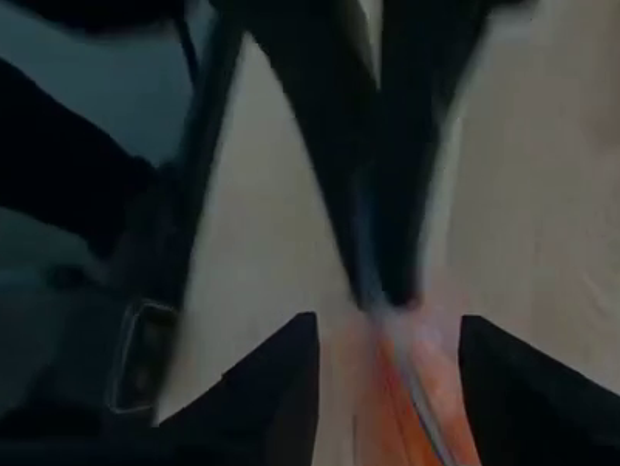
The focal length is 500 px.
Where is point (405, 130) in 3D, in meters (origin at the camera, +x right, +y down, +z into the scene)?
(0.018, -0.019, 0.091)

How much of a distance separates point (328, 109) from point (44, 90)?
0.770ft

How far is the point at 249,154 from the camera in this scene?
0.256 meters

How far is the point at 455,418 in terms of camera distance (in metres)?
0.222

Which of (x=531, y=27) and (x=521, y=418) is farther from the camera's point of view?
(x=531, y=27)

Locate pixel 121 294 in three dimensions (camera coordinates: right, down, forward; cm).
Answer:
(-7.2, 2.4, 19.3)

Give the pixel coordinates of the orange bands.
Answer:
(402, 411)

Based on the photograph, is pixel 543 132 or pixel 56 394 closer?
pixel 56 394

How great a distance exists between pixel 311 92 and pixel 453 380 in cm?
17.5

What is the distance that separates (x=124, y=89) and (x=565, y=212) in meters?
0.234

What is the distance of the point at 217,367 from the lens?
234 millimetres

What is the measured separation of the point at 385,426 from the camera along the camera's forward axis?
0.224 meters

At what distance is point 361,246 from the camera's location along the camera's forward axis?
0.321ft

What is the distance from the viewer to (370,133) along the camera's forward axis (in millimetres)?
93

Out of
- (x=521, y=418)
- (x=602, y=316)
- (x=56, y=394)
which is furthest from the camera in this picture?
(x=602, y=316)

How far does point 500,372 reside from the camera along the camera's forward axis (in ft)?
0.252

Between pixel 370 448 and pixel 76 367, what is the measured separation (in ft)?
0.421

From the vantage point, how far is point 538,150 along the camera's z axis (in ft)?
0.809
